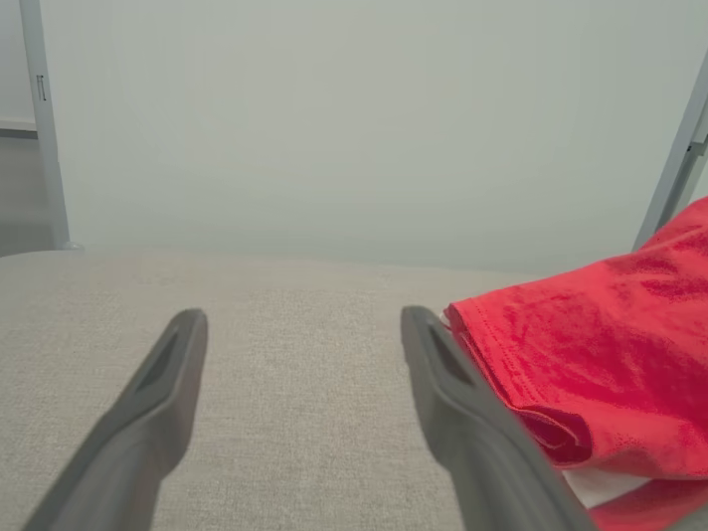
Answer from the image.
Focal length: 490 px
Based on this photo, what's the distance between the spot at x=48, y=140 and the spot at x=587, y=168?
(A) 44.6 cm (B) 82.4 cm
B
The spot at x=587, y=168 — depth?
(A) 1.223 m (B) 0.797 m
B
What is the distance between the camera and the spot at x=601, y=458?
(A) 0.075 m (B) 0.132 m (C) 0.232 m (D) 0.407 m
C
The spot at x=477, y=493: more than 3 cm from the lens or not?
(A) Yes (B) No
A
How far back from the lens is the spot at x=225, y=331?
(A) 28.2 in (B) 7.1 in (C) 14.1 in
C
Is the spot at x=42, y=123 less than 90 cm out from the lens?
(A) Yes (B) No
A
